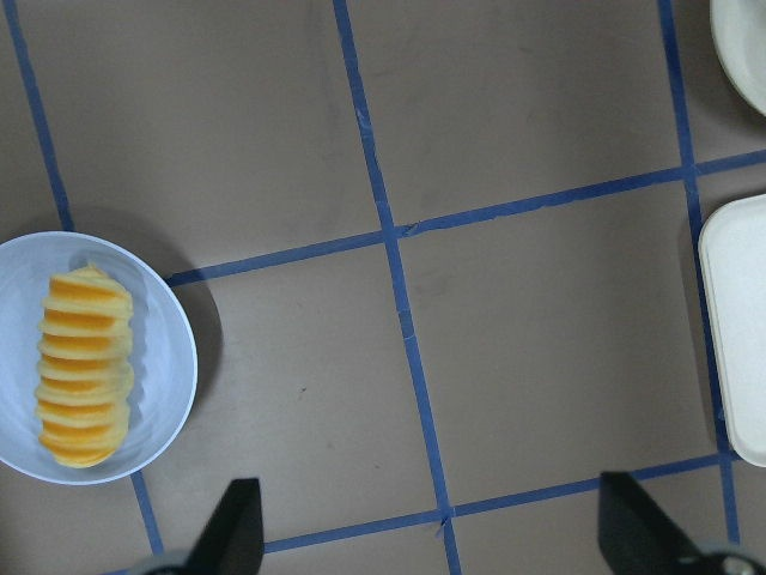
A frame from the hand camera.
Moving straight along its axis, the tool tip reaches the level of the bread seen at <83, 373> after 10 in.
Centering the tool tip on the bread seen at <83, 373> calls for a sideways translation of 9 in to the left.
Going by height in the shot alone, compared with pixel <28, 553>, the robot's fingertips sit higher.
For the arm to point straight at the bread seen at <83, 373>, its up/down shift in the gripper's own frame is 1 in down.
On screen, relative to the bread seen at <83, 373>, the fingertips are lower.
